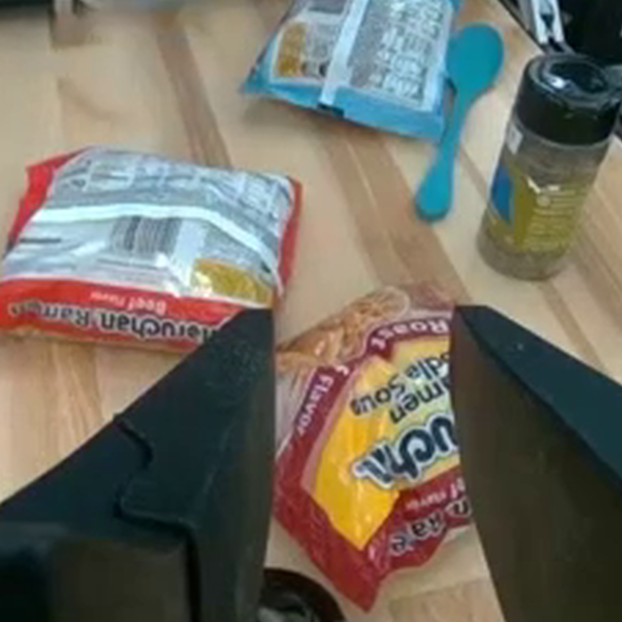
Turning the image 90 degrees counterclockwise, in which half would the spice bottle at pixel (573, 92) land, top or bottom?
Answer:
top
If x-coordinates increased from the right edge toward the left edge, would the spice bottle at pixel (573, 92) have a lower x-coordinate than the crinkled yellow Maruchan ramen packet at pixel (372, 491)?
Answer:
yes
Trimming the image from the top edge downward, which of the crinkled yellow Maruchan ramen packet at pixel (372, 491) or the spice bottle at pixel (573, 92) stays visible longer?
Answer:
the crinkled yellow Maruchan ramen packet
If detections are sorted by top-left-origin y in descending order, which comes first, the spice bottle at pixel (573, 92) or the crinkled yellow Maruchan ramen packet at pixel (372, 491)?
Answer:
the crinkled yellow Maruchan ramen packet
